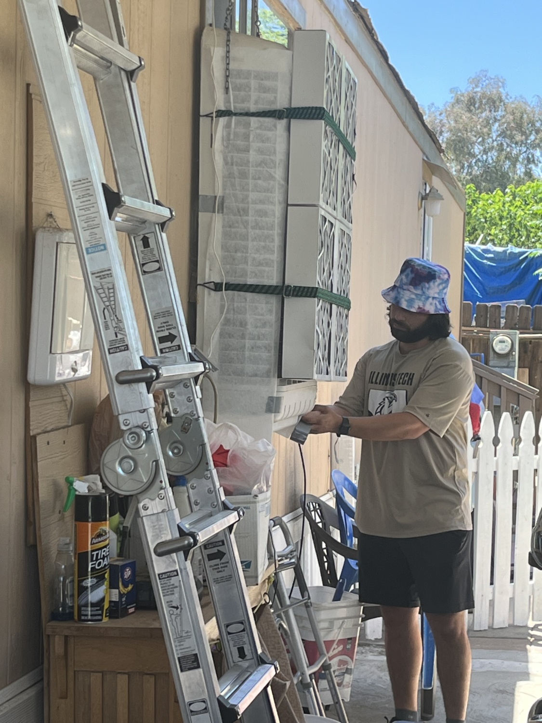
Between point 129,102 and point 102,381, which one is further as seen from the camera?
point 102,381

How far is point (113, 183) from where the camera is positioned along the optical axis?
10.1 ft

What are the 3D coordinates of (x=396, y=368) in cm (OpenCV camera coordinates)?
(54, 3, 397)

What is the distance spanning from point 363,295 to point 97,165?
4.96 metres

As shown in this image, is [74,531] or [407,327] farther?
[407,327]

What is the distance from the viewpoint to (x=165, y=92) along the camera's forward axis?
11.4 feet

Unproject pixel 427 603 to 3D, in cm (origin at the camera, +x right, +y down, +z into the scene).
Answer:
(64, 99, 378)

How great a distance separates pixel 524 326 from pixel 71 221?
11.5 metres

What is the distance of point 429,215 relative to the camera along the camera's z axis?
10.3 meters

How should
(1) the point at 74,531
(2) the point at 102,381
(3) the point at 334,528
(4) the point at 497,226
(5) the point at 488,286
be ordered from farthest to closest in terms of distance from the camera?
(4) the point at 497,226, (5) the point at 488,286, (3) the point at 334,528, (2) the point at 102,381, (1) the point at 74,531

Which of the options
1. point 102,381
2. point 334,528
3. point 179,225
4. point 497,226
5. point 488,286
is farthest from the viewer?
point 497,226

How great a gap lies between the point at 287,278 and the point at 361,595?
56.6 inches

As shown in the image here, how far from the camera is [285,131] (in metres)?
3.58

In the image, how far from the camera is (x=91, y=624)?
2521 mm

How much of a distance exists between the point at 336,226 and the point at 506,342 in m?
8.45

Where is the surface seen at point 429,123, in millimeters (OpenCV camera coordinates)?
(6766, -10170, 39312)

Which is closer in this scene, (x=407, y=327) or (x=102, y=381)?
(x=102, y=381)

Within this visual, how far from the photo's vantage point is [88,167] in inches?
81.8

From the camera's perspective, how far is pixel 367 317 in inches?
283

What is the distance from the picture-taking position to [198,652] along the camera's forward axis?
2.06 metres

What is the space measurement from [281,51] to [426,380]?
4.74 ft

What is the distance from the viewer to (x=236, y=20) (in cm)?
438

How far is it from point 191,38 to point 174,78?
0.87 ft
